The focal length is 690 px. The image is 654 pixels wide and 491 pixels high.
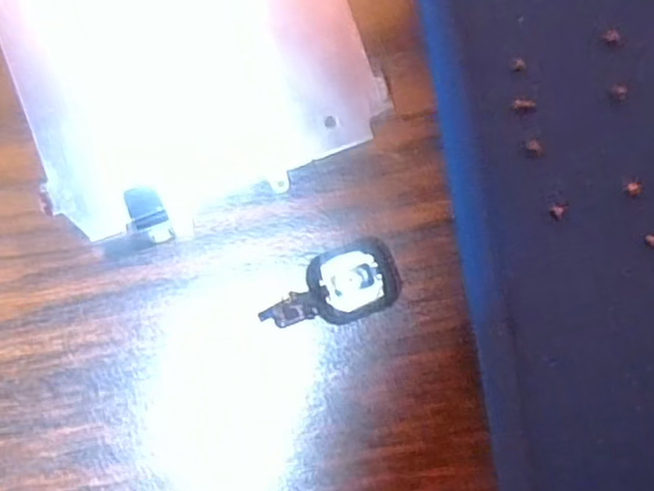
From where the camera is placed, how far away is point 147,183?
12.0 centimetres

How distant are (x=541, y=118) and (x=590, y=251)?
0.076 feet

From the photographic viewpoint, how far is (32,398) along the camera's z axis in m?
0.122

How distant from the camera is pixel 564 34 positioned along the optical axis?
0.369 ft

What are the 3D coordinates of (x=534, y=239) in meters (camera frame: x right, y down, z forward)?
(0.034, -0.001, 0.112)

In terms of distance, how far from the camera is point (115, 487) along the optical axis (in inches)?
4.78

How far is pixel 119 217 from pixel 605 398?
0.287 feet

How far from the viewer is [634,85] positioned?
0.111 metres

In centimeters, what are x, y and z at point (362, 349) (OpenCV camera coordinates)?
(0.6, 1.8, 11.6)

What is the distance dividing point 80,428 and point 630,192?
0.335 feet

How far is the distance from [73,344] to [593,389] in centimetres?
9.0

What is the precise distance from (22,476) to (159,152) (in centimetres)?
6.3

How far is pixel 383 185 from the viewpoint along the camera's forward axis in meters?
0.117

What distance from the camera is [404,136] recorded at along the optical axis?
0.117 meters

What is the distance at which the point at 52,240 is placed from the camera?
122 mm

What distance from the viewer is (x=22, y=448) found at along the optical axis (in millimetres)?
122

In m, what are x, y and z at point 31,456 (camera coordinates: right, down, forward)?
(-0.053, 0.038, 0.122)
